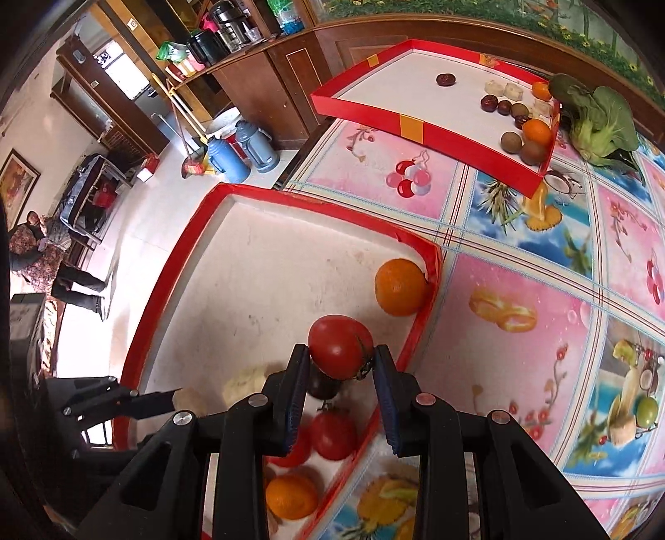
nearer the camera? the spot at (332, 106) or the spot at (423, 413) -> spot at (423, 413)
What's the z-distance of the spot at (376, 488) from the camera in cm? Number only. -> 13.1
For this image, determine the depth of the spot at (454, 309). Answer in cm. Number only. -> 16.0
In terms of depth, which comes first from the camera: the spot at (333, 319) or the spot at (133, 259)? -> spot at (333, 319)
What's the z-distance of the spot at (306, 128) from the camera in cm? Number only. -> 125.3
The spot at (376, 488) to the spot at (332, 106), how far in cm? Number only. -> 35.4
